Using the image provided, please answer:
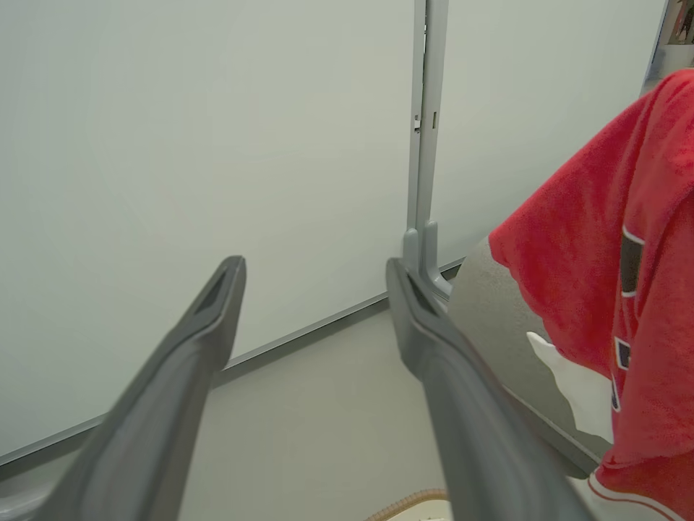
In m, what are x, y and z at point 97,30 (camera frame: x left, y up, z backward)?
(0.306, 0.286, -0.382)

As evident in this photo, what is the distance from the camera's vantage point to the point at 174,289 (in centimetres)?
58.3

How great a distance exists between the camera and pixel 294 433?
0.668 metres

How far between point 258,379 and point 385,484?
33.2 centimetres

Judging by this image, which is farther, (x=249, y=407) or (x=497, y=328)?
(x=249, y=407)

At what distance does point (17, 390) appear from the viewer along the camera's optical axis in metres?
0.496

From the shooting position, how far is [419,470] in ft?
2.021

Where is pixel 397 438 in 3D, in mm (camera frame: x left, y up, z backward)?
(-91, -327, -665)

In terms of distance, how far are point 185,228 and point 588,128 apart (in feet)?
4.008

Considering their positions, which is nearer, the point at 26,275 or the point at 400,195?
the point at 26,275

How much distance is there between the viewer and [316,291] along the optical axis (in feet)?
2.545

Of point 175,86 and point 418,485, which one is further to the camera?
point 418,485

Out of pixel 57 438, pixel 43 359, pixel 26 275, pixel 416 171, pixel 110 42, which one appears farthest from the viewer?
pixel 416 171

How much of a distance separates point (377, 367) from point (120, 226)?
592 mm

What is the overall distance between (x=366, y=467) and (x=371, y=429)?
7.2 centimetres

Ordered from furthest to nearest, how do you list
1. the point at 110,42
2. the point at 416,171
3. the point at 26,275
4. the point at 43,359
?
the point at 416,171 > the point at 43,359 > the point at 26,275 > the point at 110,42

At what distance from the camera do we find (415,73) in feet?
2.274

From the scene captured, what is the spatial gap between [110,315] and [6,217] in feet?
0.682

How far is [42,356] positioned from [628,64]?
1.678 meters

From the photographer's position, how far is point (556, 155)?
109.8 cm

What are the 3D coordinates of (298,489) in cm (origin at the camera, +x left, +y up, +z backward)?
(8.1, -38.2, -58.4)

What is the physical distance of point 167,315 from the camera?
595 mm

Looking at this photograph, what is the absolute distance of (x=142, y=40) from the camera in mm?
414
